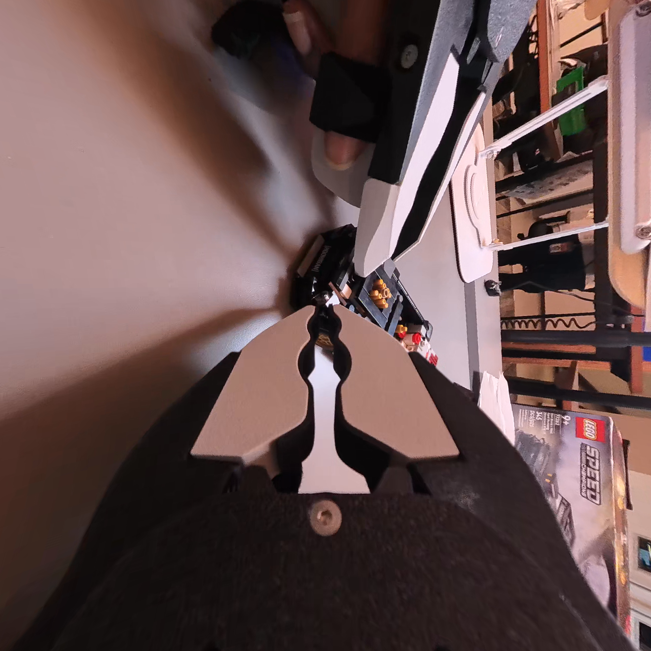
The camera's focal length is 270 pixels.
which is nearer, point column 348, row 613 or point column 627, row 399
point column 348, row 613
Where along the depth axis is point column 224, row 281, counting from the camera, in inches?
5.1 inches
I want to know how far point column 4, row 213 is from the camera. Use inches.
3.2 inches
